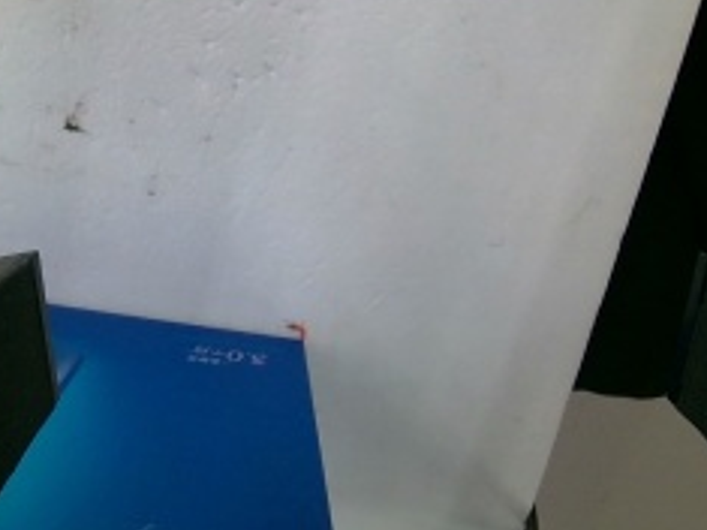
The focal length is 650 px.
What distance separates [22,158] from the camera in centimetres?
26.8

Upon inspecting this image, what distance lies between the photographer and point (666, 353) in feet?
1.36

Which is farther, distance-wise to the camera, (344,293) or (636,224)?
(636,224)

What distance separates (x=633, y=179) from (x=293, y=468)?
211 mm

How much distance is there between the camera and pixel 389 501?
1.133ft

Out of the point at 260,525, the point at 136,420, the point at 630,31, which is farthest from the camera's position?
the point at 630,31

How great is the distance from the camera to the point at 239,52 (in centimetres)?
27.0

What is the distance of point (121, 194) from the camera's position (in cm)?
27.9

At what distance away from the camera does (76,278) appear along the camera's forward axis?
0.29 meters

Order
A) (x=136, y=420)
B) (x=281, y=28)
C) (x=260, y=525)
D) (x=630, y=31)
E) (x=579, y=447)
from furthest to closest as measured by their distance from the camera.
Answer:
(x=579, y=447) → (x=630, y=31) → (x=281, y=28) → (x=136, y=420) → (x=260, y=525)

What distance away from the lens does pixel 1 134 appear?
264mm

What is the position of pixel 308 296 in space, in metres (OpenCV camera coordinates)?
(-0.022, 0.015, 0.306)

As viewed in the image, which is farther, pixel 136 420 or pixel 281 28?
pixel 281 28

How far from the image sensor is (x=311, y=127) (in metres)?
0.28

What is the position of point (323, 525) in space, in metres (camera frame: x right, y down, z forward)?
(-0.009, 0.075, 0.187)

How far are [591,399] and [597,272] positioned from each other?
81.2cm

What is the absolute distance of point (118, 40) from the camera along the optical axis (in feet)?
0.86

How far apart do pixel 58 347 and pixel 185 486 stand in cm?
9.8

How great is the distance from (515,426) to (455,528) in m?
0.07

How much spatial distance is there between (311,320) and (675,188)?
230mm

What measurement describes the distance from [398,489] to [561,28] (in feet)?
0.77

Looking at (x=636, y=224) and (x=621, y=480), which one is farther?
(x=621, y=480)

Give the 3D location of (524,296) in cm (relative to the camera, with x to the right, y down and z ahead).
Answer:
(8.2, 1.5, 32.4)
